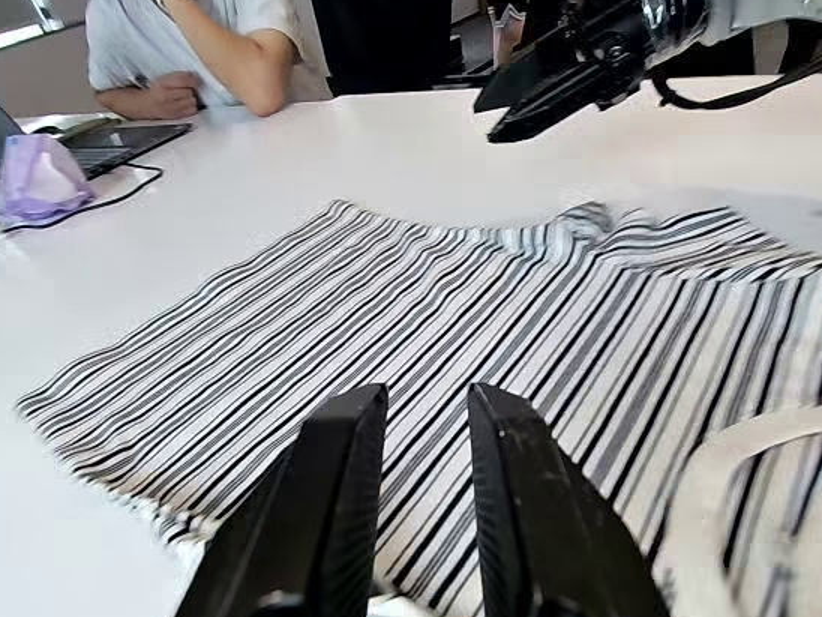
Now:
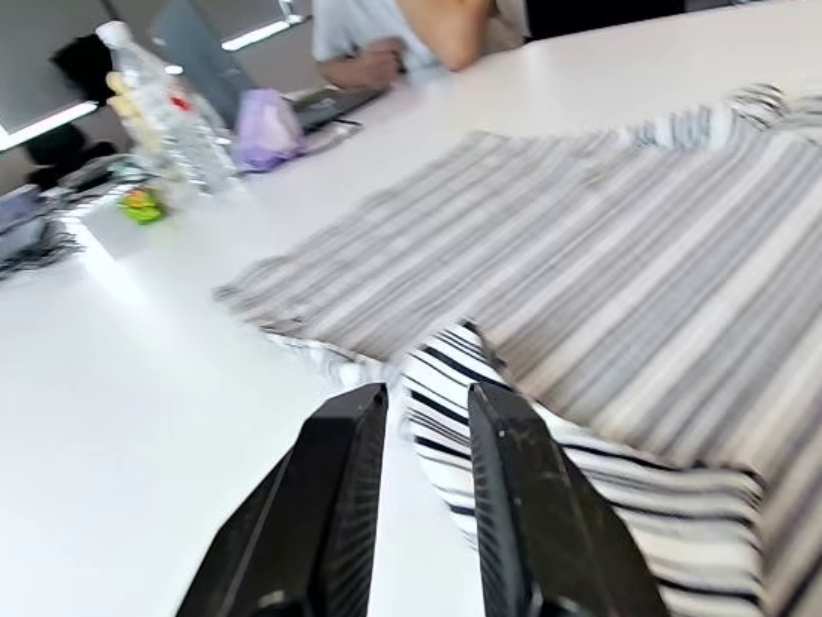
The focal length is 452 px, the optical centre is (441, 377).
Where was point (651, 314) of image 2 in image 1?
hidden
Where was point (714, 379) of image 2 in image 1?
hidden
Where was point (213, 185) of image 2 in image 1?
out of view
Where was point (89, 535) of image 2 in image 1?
out of view
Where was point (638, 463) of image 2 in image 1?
hidden
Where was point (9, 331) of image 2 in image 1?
out of view
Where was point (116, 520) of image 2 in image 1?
out of view
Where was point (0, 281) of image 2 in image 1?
out of view
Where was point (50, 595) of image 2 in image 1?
out of view
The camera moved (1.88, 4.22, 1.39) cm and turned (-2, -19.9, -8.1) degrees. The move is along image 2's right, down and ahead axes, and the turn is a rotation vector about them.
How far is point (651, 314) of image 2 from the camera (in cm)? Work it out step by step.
Same point in image 1: hidden, so can't triangulate
Depth ≈ 20.9 cm
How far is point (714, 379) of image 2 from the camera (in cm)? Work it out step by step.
Same point in image 1: hidden, so can't triangulate
Depth ≈ 17.2 cm
